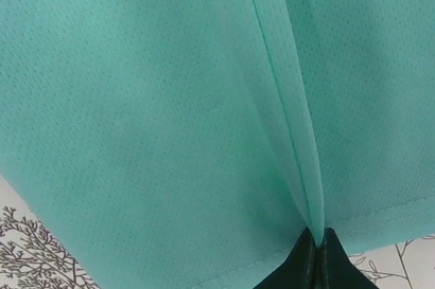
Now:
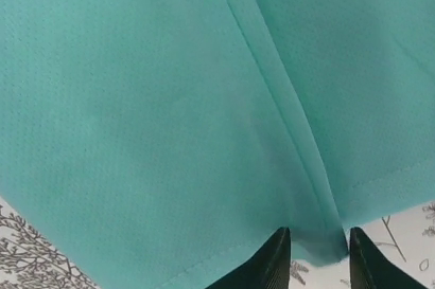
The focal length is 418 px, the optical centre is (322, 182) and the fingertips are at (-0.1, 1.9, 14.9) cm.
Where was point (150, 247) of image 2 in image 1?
[167, 257]
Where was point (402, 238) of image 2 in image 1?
[414, 271]
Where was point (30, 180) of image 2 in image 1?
[53, 178]
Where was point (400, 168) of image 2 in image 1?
[424, 197]
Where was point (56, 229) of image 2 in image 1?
[73, 231]
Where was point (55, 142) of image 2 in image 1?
[84, 139]
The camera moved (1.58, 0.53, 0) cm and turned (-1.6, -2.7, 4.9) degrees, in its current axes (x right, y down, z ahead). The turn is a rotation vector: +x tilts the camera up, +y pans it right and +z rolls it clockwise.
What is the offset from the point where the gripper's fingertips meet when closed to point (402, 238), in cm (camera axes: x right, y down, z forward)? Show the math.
Same point in image 1: (414, 271)
Lens distortion: small
Without the rotation = (414, 271) rotated by (1.6, 2.7, -4.9) degrees = (441, 251)
Parallax in x = 441 - 402 = 39 px
Pixels from centre = 441 - 322 = 119 px
Depth = (focal length × move right - pixels from centre × move ahead) / parallax = (418 × 1.58 - 119 × 0) / 39 = (660.44 - 0) / 39 = 660.44 / 39 = 16.9 cm
Right of the camera = (x - centre x) × depth / focal length = (402 - 322) × 16.9 / 418 = 3.2 cm
Down from the camera = (y - centre y) × depth / focal length = (238 - 182) × 16.9 / 418 = 2.3 cm
Offset = (right, down, depth) - fingertips = (3.2, 2.3, 16.9) - (-0.1, 1.9, 14.9) = (3.3, 0.4, 2.0) cm
Would closing now pinch that exact spot? maybe
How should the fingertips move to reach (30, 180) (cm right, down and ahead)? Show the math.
Same point in image 1: (53, 178)
Lens distortion: small
Without the rotation = (53, 178) rotated by (1.6, 2.7, -4.9) degrees = (80, 188)
Parallax in x = 80 - 30 = 50 px
Pixels from centre = 80 - 322 = -242 px
Depth = (focal length × move right - pixels from centre × move ahead) / parallax = (418 × 1.58 - (-242) × 0) / 50 = (660.44 - 0) / 50 = 660.44 / 50 = 13.2 cm
Right of the camera ≈ -9.4 cm
Down from the camera ≈ -0.1 cm
Offset = (right, down, depth) - fingertips = (-9.4, -0.1, 13.2) - (-0.1, 1.9, 14.9) = (-9.3, -2.0, -1.7) cm
Would closing now pinch that exact spot? no
